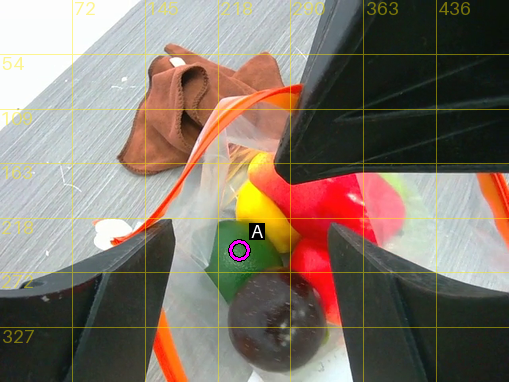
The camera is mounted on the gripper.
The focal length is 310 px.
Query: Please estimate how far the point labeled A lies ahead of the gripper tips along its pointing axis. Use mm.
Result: 38
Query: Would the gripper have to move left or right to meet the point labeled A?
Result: left
